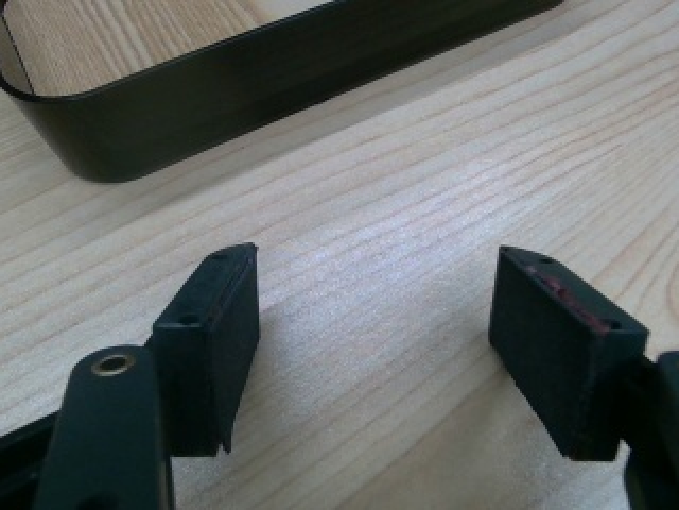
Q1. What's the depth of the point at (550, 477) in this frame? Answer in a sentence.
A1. The depth is 9.3 cm.

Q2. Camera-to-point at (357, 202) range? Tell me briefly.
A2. Depth: 12.7 cm.

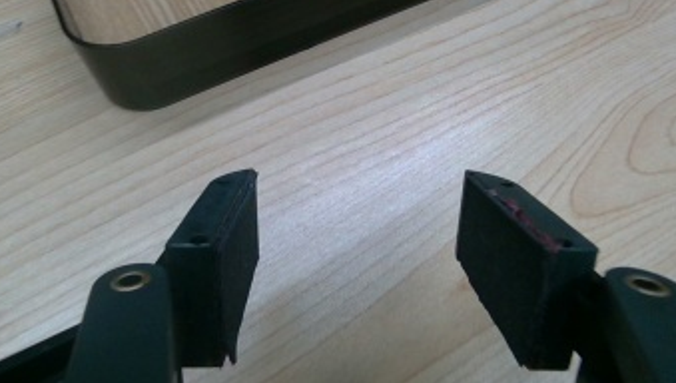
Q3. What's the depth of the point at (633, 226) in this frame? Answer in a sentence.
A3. The depth is 13.9 cm.

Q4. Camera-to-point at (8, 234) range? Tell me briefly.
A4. Depth: 12.6 cm.

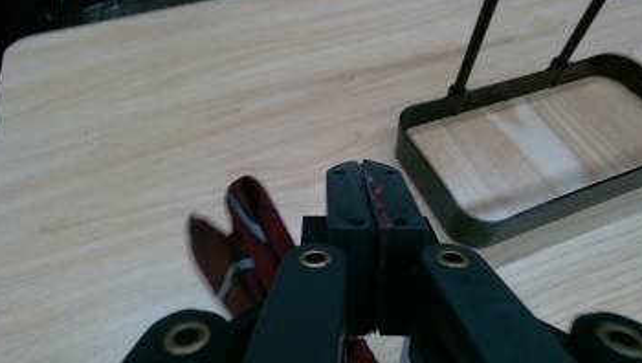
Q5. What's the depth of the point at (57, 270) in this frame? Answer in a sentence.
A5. The depth is 22.6 cm.

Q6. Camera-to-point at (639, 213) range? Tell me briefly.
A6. Depth: 24.7 cm.

